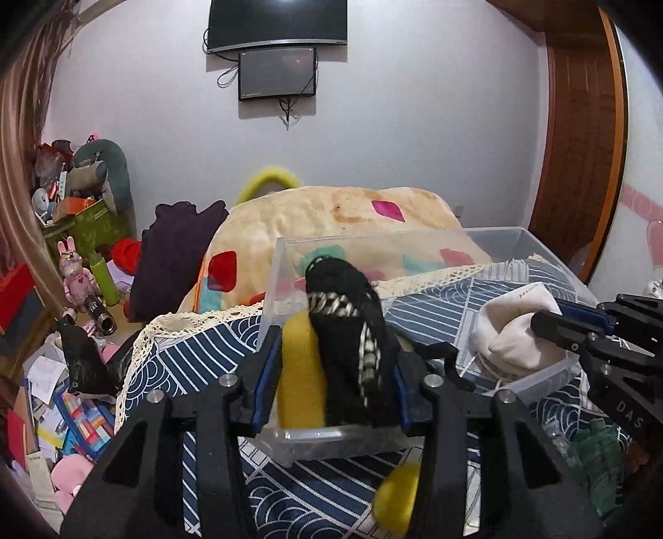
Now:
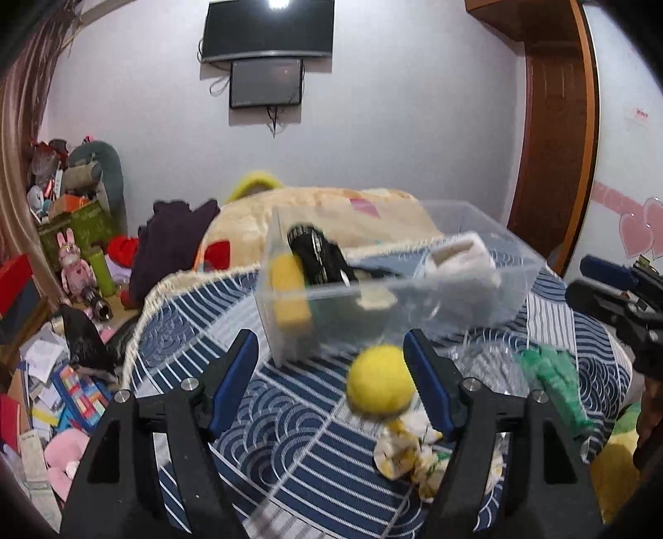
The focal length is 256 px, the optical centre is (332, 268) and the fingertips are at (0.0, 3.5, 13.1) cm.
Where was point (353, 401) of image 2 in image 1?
[381, 522]
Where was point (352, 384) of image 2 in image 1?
[382, 508]
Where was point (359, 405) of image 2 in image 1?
[388, 526]
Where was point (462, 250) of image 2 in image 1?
[529, 311]
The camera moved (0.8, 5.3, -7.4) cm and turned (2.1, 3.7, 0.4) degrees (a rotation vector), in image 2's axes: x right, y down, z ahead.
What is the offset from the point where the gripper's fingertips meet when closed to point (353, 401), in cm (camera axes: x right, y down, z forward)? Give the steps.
Same point in image 1: (381, 522)
Lens distortion: too large to triangulate
Estimated depth ≈ 15.8 cm
Right of the camera ≈ 1.4 cm
Down from the camera ≈ 9.1 cm
Offset = (right, down, depth) - fingertips = (1.4, 9.1, 15.8) - (0.0, 3.5, 13.1) = (1.4, 5.6, 2.7) cm
Between the fingers? no
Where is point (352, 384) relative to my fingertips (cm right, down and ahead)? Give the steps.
Same point in image 1: (382, 508)
Lens distortion: too large to triangulate
Estimated depth ≈ 15.7 cm
Right of the camera ≈ 1.3 cm
Down from the camera ≈ 7.7 cm
Offset = (right, down, depth) - fingertips = (1.3, 7.7, 15.7) - (0.0, 3.5, 13.1) = (1.3, 4.2, 2.6) cm
Between the fingers? no
